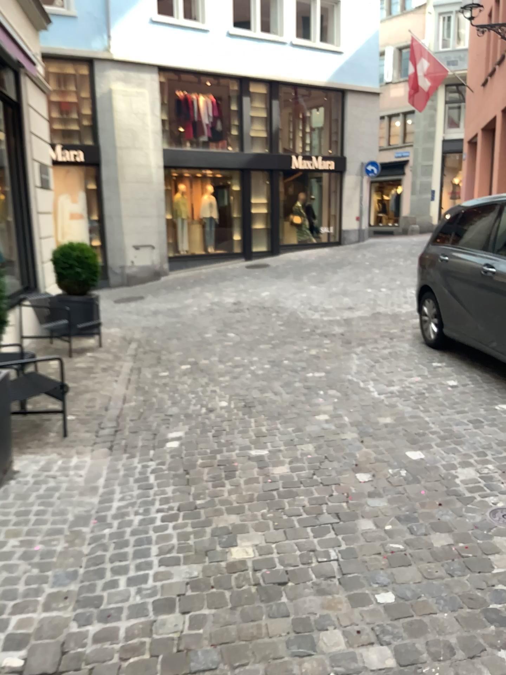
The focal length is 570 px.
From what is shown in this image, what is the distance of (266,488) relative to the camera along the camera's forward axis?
3.11 m

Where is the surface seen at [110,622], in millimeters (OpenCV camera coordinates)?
(-529, 1094, 2135)

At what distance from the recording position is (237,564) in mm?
2420

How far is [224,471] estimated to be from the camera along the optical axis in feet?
11.0

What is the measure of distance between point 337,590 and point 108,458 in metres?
1.95

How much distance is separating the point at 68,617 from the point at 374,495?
154cm

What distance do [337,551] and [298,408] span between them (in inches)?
76.3

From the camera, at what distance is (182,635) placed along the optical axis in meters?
2.04

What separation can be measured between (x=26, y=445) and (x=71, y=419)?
570 millimetres

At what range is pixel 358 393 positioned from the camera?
15.1 ft

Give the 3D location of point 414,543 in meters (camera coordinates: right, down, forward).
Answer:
(0.70, 0.92, 2.47)

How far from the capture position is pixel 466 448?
3.41 meters

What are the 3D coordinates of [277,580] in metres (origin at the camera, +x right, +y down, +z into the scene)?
(0.10, 1.01, 2.29)

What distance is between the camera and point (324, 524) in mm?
2680

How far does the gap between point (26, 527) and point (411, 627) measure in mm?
1890

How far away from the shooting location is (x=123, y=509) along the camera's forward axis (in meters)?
2.98

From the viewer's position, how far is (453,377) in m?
4.81
